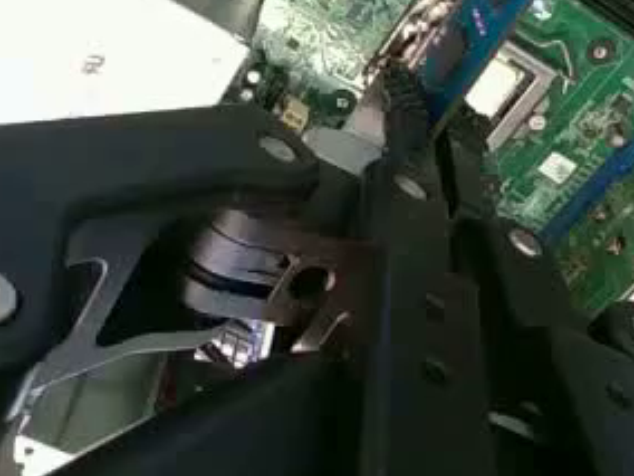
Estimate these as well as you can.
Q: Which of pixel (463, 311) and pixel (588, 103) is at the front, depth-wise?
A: Depth-wise, of pixel (463, 311) and pixel (588, 103), the nearer is pixel (463, 311).
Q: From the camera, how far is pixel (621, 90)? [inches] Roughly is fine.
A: The scene depth at pixel (621, 90) is 14 in.
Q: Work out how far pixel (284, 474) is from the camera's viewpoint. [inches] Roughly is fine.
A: The estimated depth of pixel (284, 474) from the camera is 3 in.
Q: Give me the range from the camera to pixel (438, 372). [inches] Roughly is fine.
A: Pixel (438, 372) lies at roughly 3 in from the camera.
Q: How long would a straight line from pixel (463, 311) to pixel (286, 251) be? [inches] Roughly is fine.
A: The real-world distance between pixel (463, 311) and pixel (286, 251) is approximately 1 in.
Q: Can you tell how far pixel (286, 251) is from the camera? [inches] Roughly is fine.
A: Relative to the camera, pixel (286, 251) sits at a depth of 4 in.
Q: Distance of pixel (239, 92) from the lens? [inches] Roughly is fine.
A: Along the camera's viewing axis, pixel (239, 92) is 14 in out.
